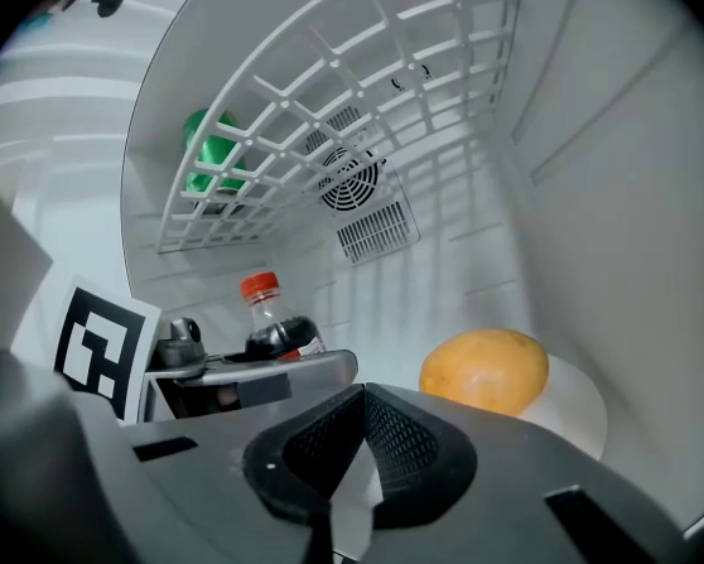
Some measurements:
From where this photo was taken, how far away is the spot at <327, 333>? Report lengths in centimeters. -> approximately 29 cm
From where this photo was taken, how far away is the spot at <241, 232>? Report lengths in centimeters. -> approximately 23 cm
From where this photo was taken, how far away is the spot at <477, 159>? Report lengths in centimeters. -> approximately 15 cm
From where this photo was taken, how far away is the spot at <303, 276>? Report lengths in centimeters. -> approximately 29 cm
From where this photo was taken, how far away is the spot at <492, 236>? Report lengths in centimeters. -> approximately 16 cm
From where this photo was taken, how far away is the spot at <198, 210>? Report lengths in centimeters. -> approximately 15 cm
